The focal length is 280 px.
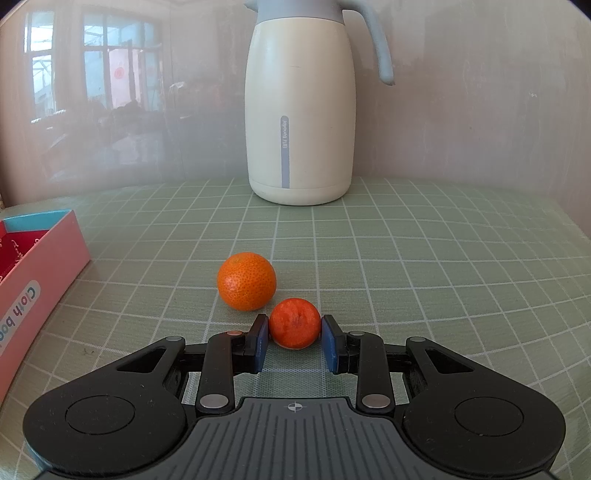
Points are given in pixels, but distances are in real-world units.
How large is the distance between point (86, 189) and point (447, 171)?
2.198 ft

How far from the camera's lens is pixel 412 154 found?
15.03 inches

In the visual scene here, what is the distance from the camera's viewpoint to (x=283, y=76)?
230 mm

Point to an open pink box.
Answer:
(33, 266)

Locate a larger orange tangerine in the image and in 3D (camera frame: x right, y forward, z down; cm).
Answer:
[246,281], at (-2.9, 16.6, 1.5)

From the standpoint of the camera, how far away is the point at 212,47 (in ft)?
0.994

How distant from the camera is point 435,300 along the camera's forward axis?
18.7 cm

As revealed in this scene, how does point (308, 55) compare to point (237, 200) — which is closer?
point (308, 55)

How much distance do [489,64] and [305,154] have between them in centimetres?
36.4

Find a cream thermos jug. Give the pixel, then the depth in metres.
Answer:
(299, 111), 0.245 metres

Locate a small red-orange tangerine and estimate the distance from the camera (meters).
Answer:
(294, 321), 0.140 meters

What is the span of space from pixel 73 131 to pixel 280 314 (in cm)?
53.8

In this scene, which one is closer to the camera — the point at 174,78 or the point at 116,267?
the point at 116,267

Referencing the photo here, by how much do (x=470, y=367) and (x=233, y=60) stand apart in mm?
426

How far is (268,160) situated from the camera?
28.1cm

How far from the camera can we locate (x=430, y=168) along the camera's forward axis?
39.2 centimetres

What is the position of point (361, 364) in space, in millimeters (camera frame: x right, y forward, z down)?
(21, 79, 34)

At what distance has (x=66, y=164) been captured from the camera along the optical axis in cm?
39.4

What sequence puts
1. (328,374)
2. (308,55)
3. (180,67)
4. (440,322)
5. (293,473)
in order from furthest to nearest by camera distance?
(180,67)
(308,55)
(440,322)
(328,374)
(293,473)

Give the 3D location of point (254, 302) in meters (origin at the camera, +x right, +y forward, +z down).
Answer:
(-0.026, 0.170, 0.029)

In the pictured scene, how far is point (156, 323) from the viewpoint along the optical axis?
6.74 inches

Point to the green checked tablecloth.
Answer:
[406, 281]
